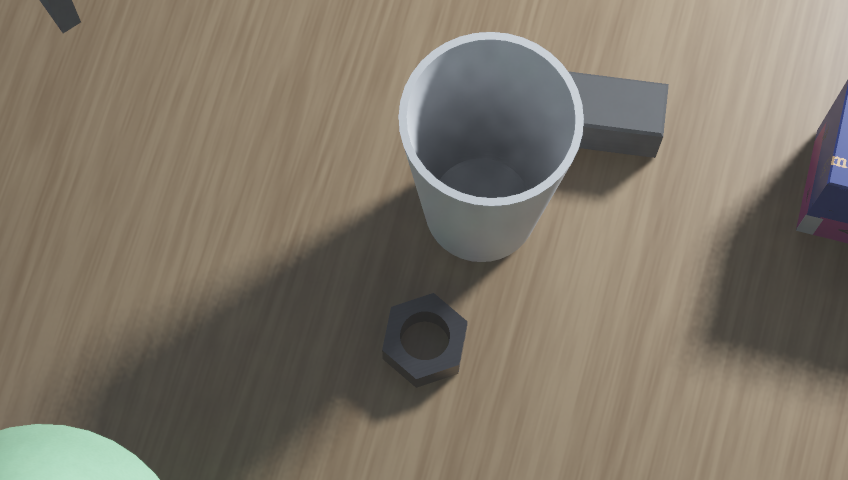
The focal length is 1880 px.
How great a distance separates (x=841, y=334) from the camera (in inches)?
30.93

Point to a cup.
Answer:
(488,140)

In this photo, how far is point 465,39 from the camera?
704 mm

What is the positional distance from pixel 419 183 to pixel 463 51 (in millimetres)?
53

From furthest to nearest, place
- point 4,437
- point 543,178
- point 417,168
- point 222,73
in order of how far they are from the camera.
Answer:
point 222,73
point 543,178
point 417,168
point 4,437

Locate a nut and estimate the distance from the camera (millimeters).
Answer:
(431,314), 773 millimeters

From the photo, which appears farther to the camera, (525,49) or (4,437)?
(525,49)

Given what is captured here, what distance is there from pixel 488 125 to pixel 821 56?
159 millimetres

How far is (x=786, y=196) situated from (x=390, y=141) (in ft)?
0.562

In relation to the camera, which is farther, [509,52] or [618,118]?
[618,118]

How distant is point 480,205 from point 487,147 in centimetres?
11.0

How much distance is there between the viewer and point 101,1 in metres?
0.827

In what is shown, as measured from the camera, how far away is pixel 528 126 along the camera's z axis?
2.485 ft

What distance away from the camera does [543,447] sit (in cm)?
77.1

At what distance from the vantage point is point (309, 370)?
780 mm

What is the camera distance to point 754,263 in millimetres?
794

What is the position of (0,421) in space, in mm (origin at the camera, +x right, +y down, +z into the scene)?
(-174, 75, 773)

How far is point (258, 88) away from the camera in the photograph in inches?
32.12

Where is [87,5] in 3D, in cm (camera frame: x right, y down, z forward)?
(-14.8, -10.3, 82.7)
